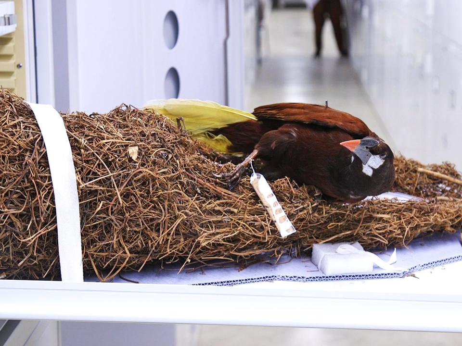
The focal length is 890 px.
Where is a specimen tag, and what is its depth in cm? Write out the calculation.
Location: (272, 204)
Edges: (253, 173), (289, 234)
Size in pixels = sqrt((289 - 253)^2 + (234 - 173)^2) = 71 px
Physical size ≈ 8.8 cm
Distance = focal length * physical size / size in pixels = 890 * 8.8 / 71 = 110.3 cm
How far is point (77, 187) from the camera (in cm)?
101.9
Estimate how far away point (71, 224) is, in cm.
100.6
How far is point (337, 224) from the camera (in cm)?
113.7
